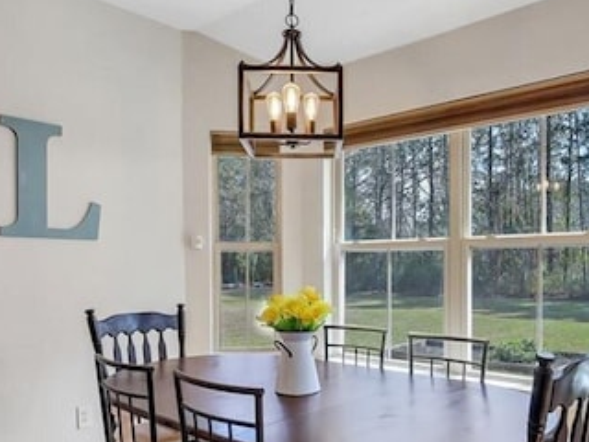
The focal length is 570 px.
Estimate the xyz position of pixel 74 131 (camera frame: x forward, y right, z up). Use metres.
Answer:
(3.39, -1.21, 0.48)

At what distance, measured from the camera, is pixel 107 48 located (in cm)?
356

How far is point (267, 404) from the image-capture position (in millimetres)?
1938

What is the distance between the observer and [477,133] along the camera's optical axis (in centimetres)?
324

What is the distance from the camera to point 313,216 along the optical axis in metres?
3.97

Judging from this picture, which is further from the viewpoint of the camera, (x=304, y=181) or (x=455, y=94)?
(x=304, y=181)

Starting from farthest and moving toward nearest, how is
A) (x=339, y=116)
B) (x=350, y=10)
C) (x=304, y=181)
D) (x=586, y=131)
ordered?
(x=304, y=181) → (x=350, y=10) → (x=586, y=131) → (x=339, y=116)

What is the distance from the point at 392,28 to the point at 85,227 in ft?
6.85

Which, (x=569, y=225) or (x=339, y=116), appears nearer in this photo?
(x=339, y=116)

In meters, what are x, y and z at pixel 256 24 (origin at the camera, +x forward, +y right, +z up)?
(3.68, -0.22, 1.19)

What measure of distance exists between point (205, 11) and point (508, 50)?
1.78 metres

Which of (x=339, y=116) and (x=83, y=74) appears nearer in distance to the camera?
(x=339, y=116)

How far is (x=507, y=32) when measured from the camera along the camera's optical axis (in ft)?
9.89

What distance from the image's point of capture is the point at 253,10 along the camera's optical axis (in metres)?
3.53

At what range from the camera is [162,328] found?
2871 millimetres

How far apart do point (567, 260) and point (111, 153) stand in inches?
103

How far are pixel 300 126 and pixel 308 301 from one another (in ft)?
2.18

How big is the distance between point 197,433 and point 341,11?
251cm

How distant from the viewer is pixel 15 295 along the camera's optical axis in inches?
122

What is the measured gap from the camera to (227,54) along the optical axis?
396 cm

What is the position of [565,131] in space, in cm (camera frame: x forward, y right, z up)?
(286, 138, 45)

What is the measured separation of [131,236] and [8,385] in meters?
1.05

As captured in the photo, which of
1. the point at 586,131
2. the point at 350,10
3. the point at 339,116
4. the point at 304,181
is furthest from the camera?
the point at 304,181
